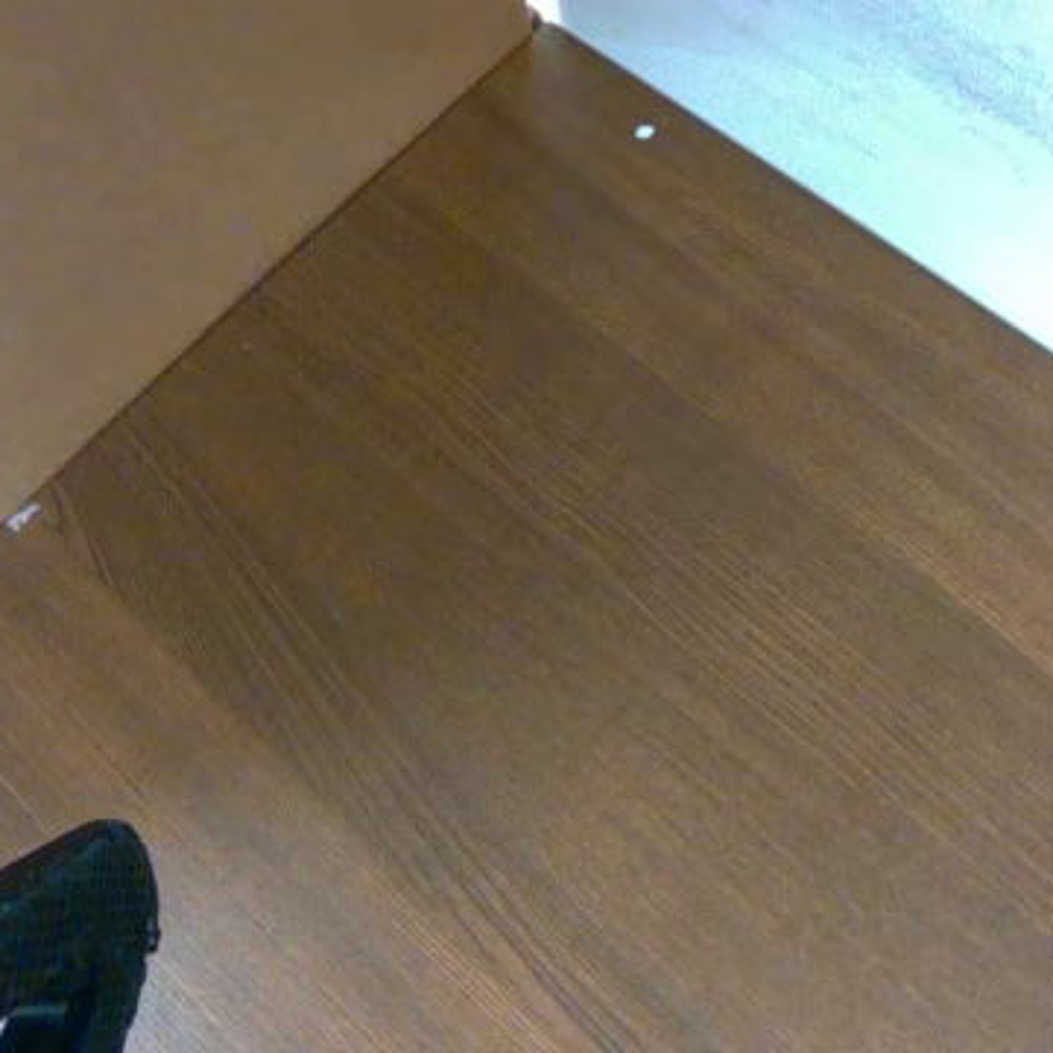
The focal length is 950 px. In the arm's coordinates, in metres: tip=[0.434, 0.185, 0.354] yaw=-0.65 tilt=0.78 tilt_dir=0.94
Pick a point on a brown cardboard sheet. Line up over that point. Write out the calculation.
Brown cardboard sheet: pixel (4, 176)
Going straight down, the gripper lands at: (644, 854)
Gap right in the picture ~ -0.265 m
Gap up in the picture ~ 0.264 m
Picture right, in the arm's axes = (cos(yaw), sin(yaw)) = (cos(-0.65), sin(-0.65)) = (0.796, -0.605)
Picture up, in the arm's axes = (-sin(yaw), cos(yaw)) = (0.605, 0.796)
Move = gap right * picture right + gap up * picture up = -0.265 * (0.796, -0.605) + 0.264 * (0.605, 0.796) = (-0.051, 0.370) m
New position = tip + move = (0.434, 0.185) + (-0.051, 0.370) = (0.383, 0.555) m
Length of the move = sqrt((-0.051)**2 + 0.370**2) = 0.373 m
Lined up already (within 0.02 m)? 0.373 >= 0.02, so no
